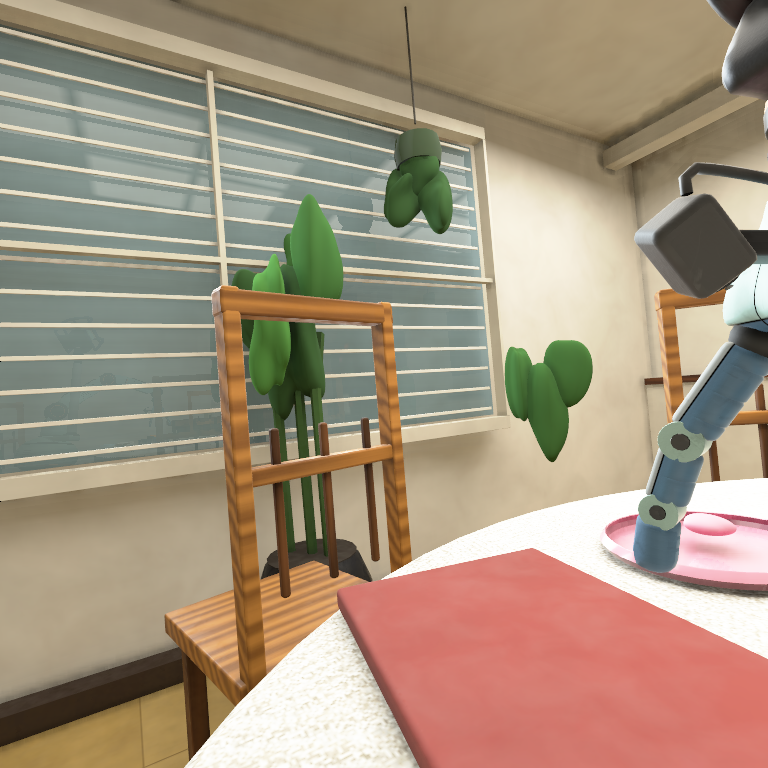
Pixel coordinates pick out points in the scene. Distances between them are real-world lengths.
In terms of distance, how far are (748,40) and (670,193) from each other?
13.205ft

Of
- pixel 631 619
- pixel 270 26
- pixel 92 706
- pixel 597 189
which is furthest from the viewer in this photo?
pixel 597 189

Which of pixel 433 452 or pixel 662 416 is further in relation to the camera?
pixel 662 416

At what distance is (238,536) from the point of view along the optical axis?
33.04 inches

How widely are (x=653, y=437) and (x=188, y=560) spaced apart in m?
3.311

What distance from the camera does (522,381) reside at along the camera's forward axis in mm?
2027

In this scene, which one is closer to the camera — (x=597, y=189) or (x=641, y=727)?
(x=641, y=727)

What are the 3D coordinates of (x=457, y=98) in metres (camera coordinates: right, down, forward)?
(0.446, -1.734, 2.760)

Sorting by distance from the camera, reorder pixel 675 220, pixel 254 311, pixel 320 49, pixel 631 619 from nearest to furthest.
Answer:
1. pixel 675 220
2. pixel 631 619
3. pixel 254 311
4. pixel 320 49

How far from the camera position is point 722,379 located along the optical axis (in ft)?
0.604

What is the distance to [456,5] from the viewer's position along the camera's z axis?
2.114 metres

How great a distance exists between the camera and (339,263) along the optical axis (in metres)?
1.575

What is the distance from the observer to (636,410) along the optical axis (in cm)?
346.5

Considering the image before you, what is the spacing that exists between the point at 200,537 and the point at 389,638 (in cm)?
173.6

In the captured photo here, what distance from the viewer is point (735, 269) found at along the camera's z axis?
126mm

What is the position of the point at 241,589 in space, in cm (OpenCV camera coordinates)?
(-26.3, 37.9, 83.9)

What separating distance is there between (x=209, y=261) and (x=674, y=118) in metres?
3.107

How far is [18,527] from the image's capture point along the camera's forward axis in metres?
1.601

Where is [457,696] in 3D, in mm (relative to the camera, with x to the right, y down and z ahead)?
(50, 214, 311)

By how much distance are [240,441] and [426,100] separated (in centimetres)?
255.8

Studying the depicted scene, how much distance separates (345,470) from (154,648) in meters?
1.042

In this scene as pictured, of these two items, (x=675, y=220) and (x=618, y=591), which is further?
(x=618, y=591)

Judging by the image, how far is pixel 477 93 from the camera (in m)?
2.756
